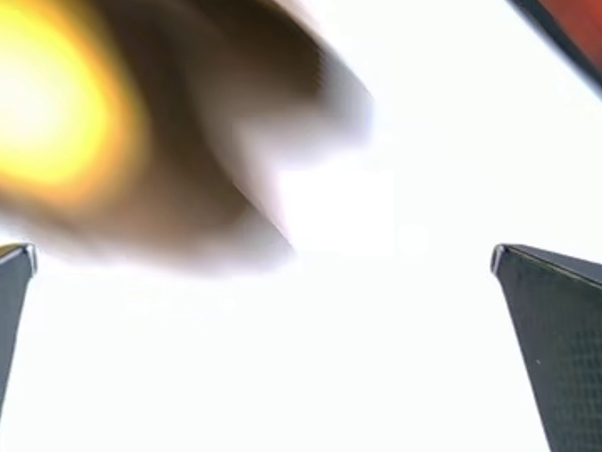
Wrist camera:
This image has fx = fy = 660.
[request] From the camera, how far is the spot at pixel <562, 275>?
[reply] Roughly 3.5 inches
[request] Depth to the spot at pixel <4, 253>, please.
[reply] Roughly 3.7 inches
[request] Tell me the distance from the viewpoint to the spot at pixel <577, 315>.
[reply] Roughly 3.4 inches
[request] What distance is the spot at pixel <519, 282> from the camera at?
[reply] Roughly 4.0 inches
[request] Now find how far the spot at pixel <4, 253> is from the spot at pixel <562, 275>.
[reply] Roughly 3.0 inches
